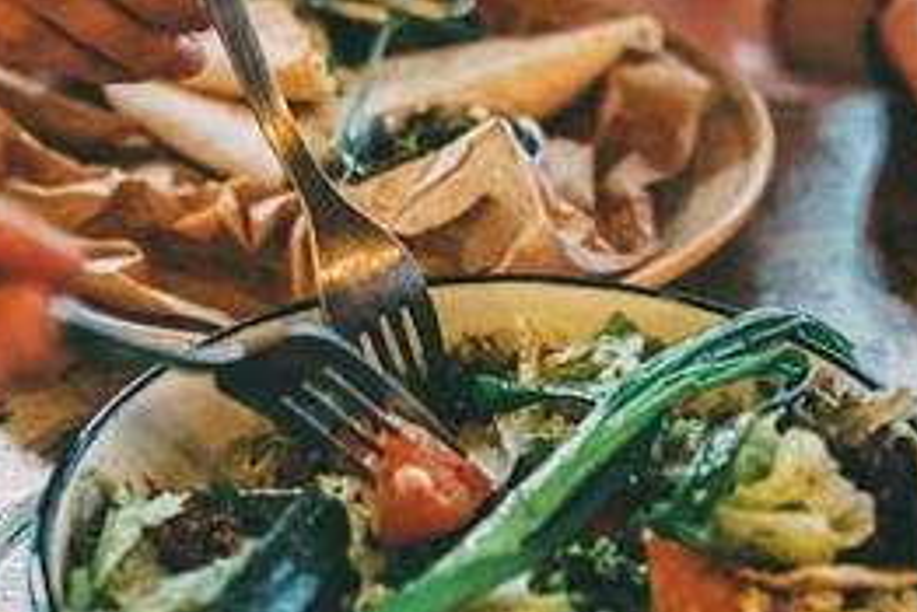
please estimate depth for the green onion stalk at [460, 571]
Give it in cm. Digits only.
61
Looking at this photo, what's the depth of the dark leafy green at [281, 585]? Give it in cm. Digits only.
62
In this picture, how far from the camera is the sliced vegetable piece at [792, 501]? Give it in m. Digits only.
0.64
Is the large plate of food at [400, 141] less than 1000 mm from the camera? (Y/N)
Y
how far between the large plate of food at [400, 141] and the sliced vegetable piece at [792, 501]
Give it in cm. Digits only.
26
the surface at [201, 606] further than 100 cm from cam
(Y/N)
N
